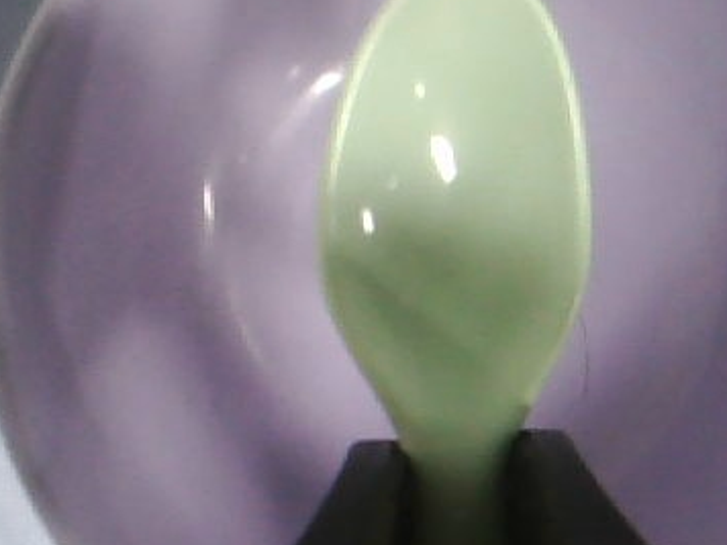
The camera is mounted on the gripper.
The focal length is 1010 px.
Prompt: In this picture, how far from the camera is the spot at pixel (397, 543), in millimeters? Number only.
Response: 96

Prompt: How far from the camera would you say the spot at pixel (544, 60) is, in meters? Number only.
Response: 0.116

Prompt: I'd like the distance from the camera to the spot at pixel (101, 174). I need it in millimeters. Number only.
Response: 154

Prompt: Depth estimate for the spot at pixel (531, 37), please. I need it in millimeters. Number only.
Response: 116

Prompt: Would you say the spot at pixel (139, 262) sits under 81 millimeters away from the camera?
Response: no

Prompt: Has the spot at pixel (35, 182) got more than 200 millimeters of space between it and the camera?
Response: no

